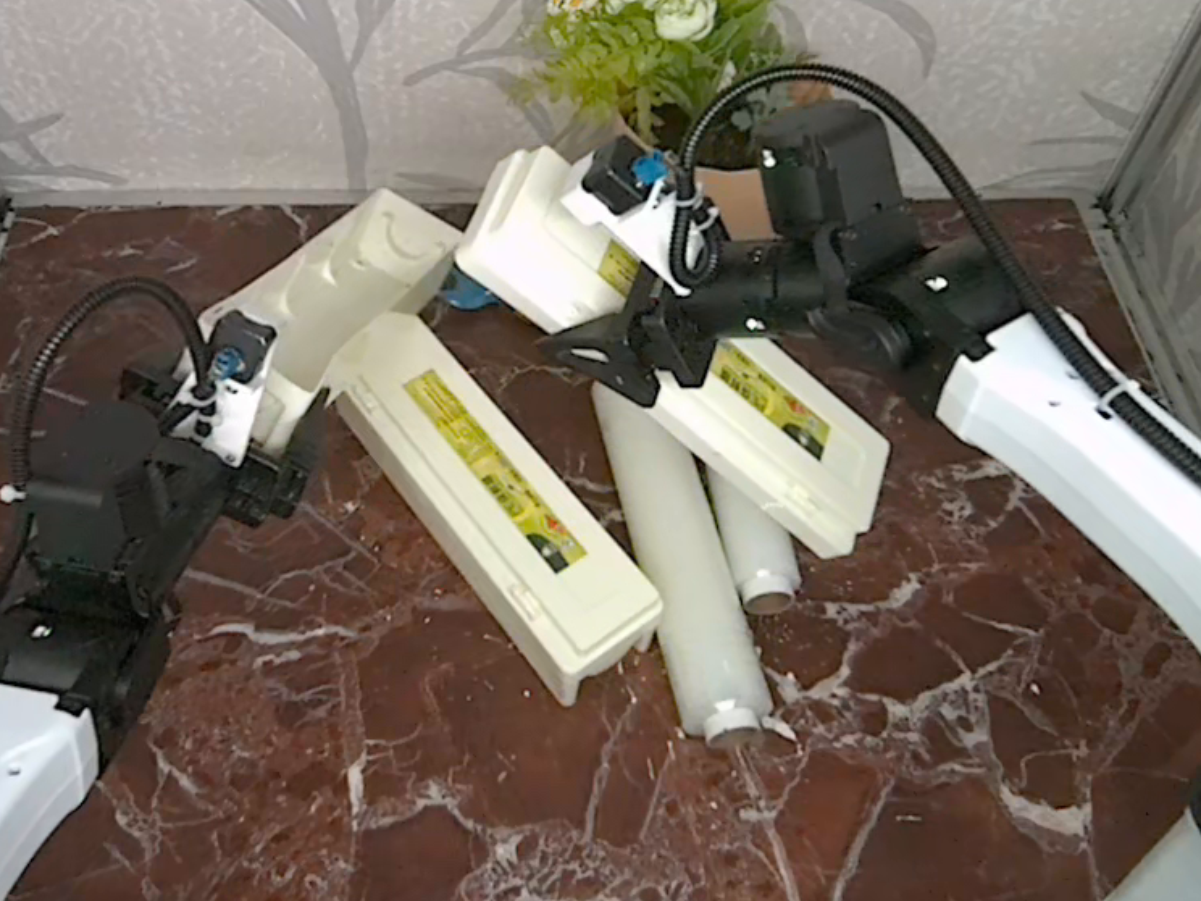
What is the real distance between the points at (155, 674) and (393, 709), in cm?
31.2
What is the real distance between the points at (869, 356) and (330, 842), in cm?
53.2
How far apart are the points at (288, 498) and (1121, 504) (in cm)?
46.9
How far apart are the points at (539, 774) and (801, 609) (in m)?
0.246
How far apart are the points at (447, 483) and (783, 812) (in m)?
0.338
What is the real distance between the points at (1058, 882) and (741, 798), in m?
0.219
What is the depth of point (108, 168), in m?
1.240
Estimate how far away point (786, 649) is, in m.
0.925
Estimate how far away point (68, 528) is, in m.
0.582
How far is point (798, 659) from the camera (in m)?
0.921
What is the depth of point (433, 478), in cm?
93.4
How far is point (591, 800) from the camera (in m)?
0.853
